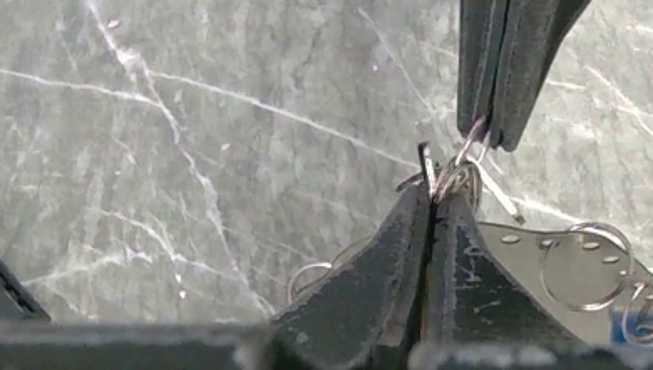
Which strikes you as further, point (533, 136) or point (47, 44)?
point (47, 44)

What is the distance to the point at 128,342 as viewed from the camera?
0.123 ft

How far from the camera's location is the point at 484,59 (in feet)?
0.46

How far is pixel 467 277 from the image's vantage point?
0.10 m

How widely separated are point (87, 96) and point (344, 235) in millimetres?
218

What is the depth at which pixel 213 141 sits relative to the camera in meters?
0.49

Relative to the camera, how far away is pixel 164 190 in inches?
19.27

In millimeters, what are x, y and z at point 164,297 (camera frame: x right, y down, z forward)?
(-93, 66, 468)

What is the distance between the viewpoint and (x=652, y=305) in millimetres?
358

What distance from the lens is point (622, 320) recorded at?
361mm

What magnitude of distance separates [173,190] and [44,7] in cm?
19.4

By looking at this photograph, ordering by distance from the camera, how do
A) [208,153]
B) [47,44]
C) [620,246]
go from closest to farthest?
[620,246] < [208,153] < [47,44]

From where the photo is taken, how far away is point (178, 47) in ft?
1.70

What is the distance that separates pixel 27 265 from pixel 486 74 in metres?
0.43

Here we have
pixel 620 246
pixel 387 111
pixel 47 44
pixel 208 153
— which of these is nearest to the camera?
pixel 620 246

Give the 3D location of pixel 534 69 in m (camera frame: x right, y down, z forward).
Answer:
(0.042, -0.023, 0.140)

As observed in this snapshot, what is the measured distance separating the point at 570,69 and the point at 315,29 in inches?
6.75

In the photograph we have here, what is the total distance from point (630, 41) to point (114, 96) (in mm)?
345

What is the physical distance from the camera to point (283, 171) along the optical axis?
1.519 feet

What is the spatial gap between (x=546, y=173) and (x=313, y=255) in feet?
0.47

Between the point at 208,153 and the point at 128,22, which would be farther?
the point at 128,22

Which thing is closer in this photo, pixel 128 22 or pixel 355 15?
pixel 355 15

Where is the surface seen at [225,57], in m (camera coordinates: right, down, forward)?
(-0.066, -0.086, 0.503)
